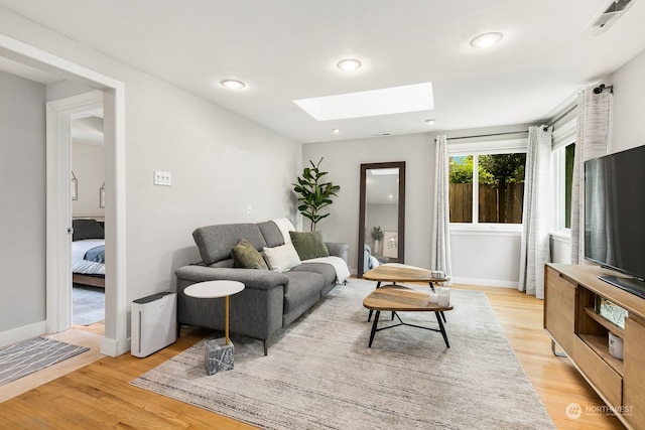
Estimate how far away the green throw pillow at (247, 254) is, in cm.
285.9
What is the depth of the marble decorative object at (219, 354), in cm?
206.6
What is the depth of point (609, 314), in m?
1.822
